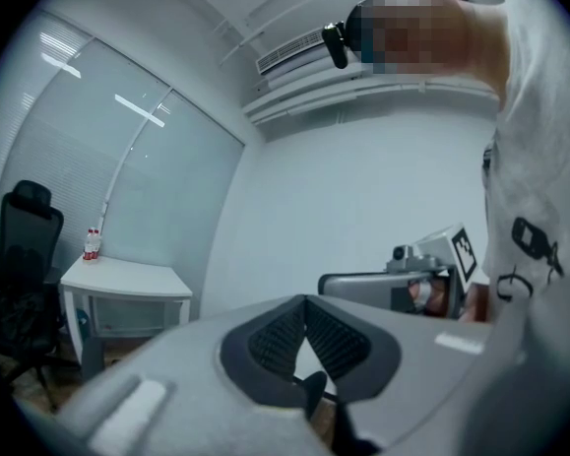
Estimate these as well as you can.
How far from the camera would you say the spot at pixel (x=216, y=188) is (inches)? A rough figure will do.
roughly 57 in
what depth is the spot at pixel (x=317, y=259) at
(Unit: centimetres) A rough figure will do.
roughly 105 cm
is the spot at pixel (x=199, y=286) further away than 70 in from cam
no
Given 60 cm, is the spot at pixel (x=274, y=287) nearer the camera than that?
no
